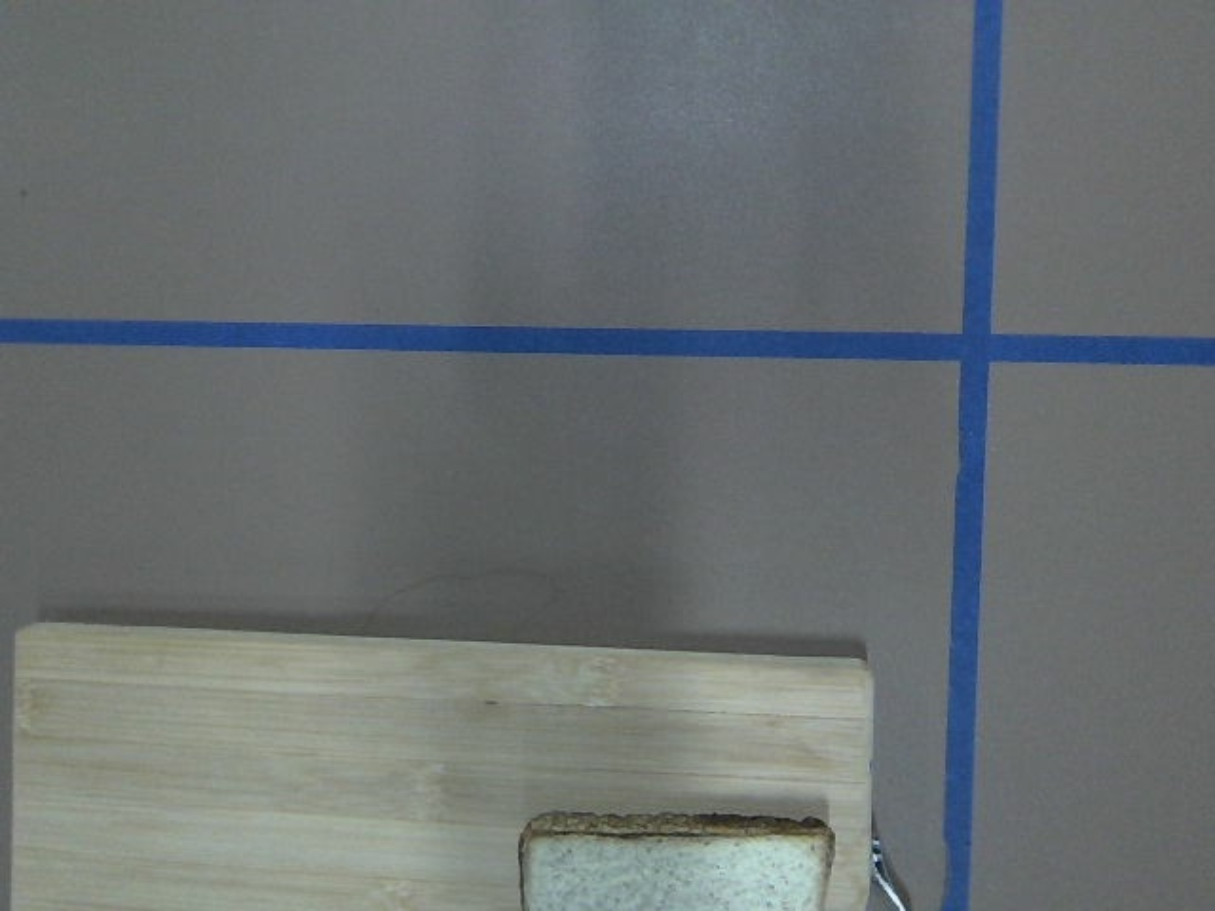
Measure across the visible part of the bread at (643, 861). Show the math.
Physical size ~ 10.7 cm
Edge pixels: (521, 861), (830, 861)
Apparent size = 830 - 521 = 309 px
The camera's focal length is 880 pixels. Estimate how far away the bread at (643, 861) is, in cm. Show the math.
Depth = focal length * physical size / apparent size = 880 * 10.7 / 309 = 30.5 cm
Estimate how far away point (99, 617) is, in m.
0.357
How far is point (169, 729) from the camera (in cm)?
33.6
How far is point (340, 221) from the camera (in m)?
0.347
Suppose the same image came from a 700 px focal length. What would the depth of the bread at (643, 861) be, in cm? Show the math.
Depth = focal length * physical size / apparent size = 700 * 10.7 / 309 = 24.2 cm
